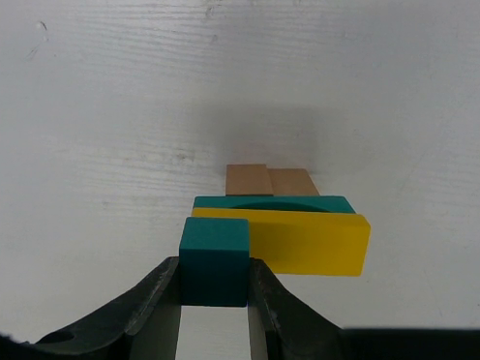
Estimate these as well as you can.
From the camera's view, does the yellow block seen at (x=301, y=243) sit to the right or to the left of the teal cube seen at (x=215, y=246)? Answer: right
Picture the gripper moving 2.7cm forward the way it points: would its fingertips end up short of the yellow block seen at (x=301, y=243)? (yes/no) Answer: no
